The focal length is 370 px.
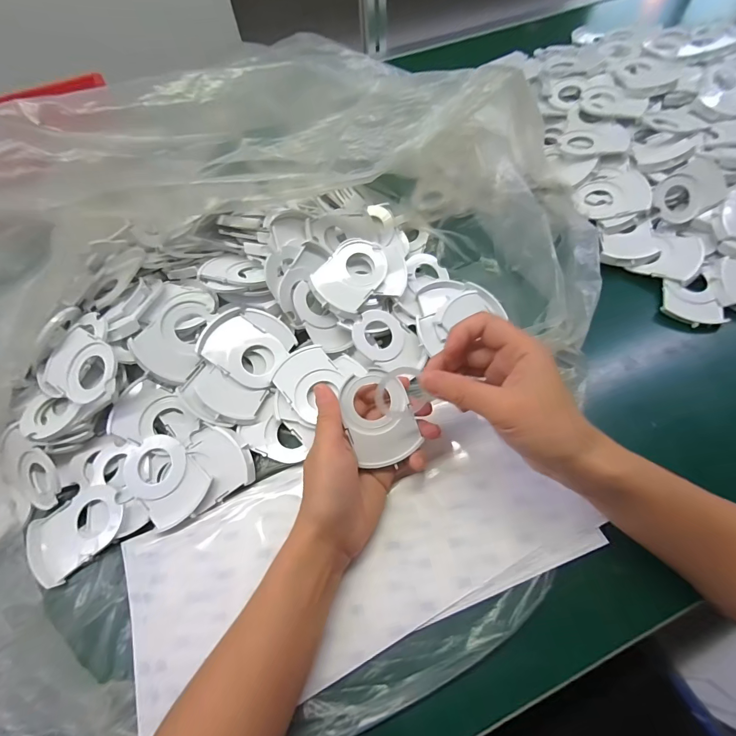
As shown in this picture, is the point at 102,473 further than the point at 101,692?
Yes

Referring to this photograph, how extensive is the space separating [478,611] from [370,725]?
0.328 ft

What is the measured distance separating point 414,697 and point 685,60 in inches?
30.22

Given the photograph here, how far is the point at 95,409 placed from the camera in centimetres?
32.1

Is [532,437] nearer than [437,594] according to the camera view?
Yes

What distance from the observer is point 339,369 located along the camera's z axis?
0.34 m

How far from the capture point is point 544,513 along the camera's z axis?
28.8cm

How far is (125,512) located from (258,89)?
18.21 inches

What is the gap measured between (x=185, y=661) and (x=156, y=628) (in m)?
0.03

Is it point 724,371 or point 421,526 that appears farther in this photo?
point 724,371

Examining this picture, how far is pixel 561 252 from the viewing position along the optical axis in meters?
0.37

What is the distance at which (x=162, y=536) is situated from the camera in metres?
0.30

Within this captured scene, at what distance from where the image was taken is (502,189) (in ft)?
1.22

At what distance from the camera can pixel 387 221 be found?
0.43 metres

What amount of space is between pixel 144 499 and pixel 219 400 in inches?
3.98

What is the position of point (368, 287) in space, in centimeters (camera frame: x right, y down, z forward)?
(0.1, -8.0, 36.6)

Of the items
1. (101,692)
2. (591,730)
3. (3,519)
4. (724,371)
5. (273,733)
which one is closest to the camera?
(273,733)

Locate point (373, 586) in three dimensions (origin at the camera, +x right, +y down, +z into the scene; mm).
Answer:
(4, 163, 276)

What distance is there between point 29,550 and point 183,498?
0.423 ft

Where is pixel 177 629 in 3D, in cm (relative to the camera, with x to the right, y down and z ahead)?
(-14.1, 19.4, 27.3)

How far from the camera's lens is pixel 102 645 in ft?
0.91

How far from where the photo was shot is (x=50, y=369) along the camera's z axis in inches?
12.72

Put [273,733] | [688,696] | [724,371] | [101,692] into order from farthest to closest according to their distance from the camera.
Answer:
1. [688,696]
2. [724,371]
3. [101,692]
4. [273,733]
